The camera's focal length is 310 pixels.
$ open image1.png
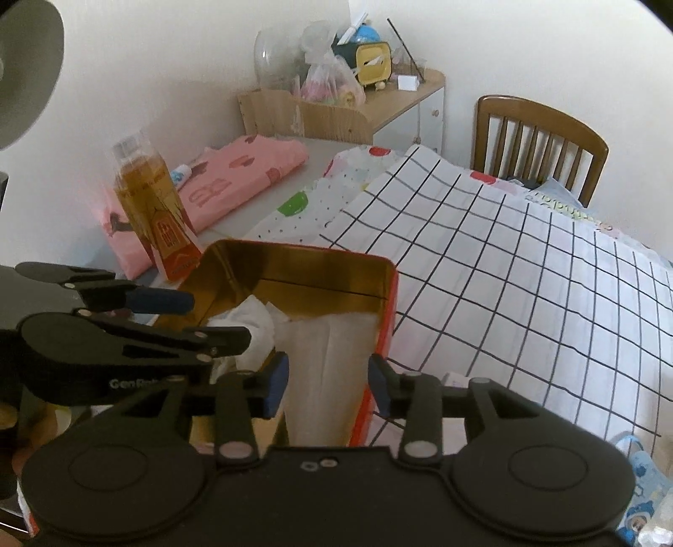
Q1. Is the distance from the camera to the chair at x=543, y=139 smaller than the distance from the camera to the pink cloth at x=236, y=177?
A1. nope

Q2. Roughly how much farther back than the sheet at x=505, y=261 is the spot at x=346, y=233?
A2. 5.5 cm

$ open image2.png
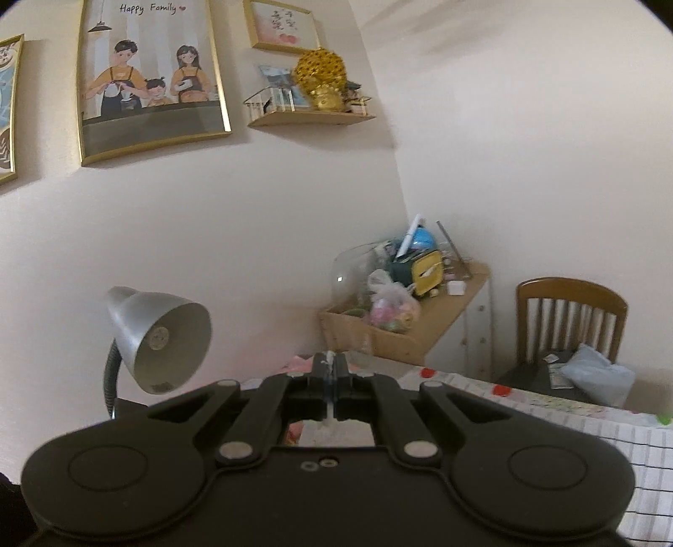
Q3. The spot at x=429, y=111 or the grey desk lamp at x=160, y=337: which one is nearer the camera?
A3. the grey desk lamp at x=160, y=337

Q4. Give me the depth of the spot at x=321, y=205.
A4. 96.9 cm

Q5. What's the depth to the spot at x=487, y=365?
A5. 120.7 cm

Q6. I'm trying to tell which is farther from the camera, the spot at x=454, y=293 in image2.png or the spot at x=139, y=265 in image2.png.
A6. the spot at x=454, y=293 in image2.png

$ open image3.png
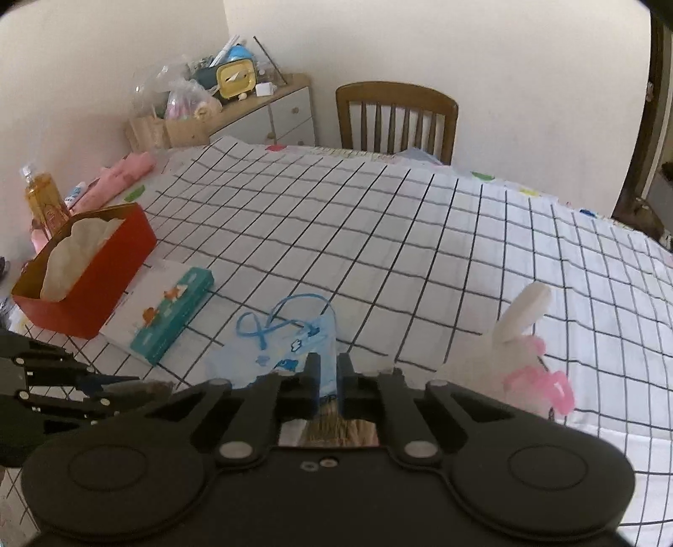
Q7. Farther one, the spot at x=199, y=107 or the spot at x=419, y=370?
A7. the spot at x=199, y=107

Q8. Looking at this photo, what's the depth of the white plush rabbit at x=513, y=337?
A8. 15.2 cm

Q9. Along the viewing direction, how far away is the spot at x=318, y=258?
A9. 33.4 cm

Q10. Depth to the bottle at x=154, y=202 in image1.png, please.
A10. 28.4 cm

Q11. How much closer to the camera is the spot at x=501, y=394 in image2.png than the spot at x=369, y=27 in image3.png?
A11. 25.2 cm

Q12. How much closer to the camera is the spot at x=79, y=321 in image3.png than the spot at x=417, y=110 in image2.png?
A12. 82.5 cm

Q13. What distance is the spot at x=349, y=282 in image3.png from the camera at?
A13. 30.7 cm

